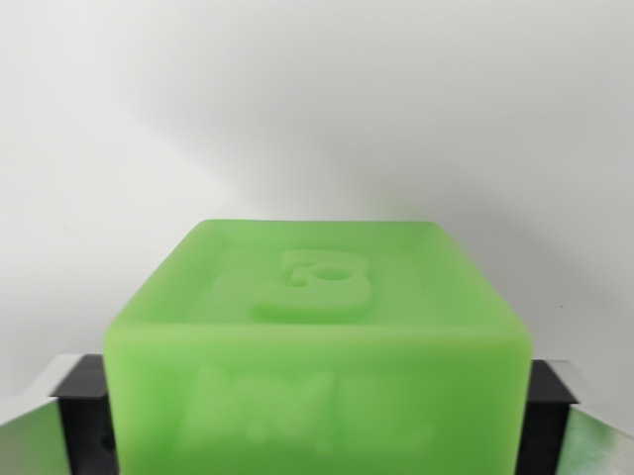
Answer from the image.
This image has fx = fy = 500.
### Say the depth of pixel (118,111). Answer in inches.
4

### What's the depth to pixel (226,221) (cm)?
11

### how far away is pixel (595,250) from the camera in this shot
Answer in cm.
11

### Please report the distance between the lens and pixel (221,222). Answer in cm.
11

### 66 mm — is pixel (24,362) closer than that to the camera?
no

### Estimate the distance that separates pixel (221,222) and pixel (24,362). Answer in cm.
6

